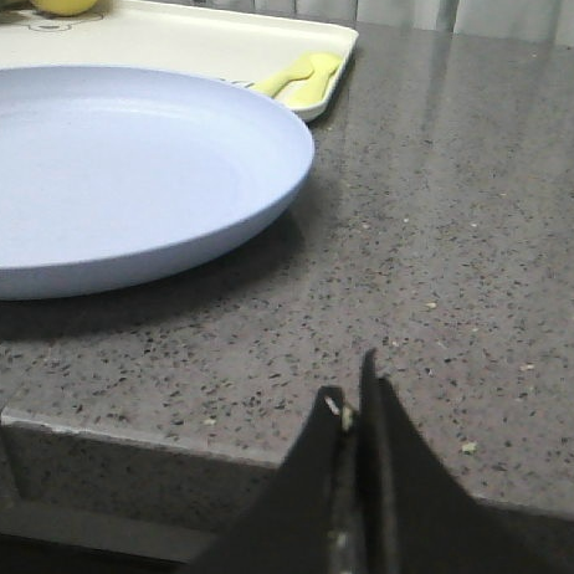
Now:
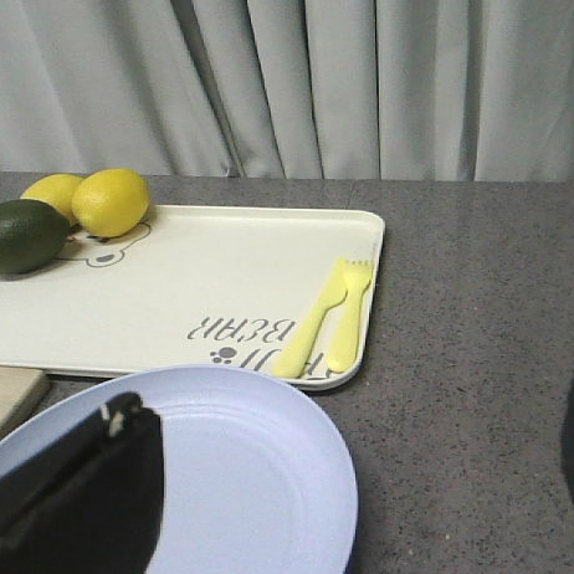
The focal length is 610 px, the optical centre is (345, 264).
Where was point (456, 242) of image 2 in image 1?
[431, 62]
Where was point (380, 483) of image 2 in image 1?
[337, 185]
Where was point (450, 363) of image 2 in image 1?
[419, 126]
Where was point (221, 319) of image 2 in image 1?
hidden
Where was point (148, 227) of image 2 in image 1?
[101, 16]
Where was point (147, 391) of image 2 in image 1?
[82, 86]
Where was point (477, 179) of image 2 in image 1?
[456, 31]
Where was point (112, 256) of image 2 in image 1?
[57, 27]
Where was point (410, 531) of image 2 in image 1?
[366, 214]
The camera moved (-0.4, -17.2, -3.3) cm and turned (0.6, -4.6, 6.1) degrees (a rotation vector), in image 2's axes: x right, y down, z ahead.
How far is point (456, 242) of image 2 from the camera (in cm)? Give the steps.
Same point in image 1: (431, 62)
Lens distortion: small
Without the rotation = (431, 62) rotated by (-0.6, 4.6, -6.1) degrees = (459, 56)
Shift in y = 56 − 242 = -186 px
Pixels from centre = 56 − 264 = -208 px
Depth = (focal length × move down − pixels from centre × move ahead) ÷ shift = (610 × (-17.2) − (-208) × (-3.3)) ÷ (-186) = (-10492 − 686.4) ÷ (-186) = -11178.4 ÷ (-186) = 60.1 cm
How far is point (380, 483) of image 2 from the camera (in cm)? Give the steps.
Same point in image 1: (337, 185)
Lens distortion: small
Without the rotation = (337, 185) rotated by (-0.6, 4.6, -6.1) degrees = (378, 190)
Shift in y = 190 − 483 = -293 px
Pixels from centre = 190 − 264 = -74 px
Depth = (focal length × move down − pixels from centre × move ahead) ÷ shift = (610 × (-17.2) − (-74) × (-3.3)) ÷ (-293) = (-10492 − 244.2) ÷ (-293) = -10736.2 ÷ (-293) = 36.6 cm
